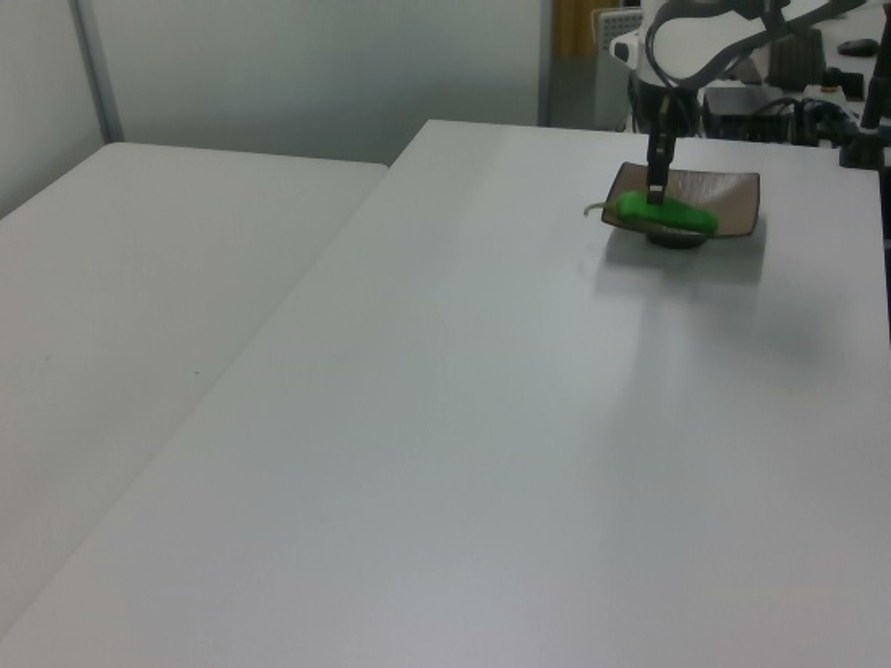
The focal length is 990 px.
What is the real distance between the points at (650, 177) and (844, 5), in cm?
37.8
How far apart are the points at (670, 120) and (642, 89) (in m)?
0.054
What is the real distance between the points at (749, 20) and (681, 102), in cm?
23.9
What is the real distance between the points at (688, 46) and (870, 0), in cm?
18.5
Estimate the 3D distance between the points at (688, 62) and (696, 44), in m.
0.022
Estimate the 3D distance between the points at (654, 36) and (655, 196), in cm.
29.1
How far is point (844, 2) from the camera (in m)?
0.968
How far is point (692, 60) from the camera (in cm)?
109.3
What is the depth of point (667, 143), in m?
1.307
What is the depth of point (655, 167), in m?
1.310
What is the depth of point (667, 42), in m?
1.102
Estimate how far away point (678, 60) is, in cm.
110.3
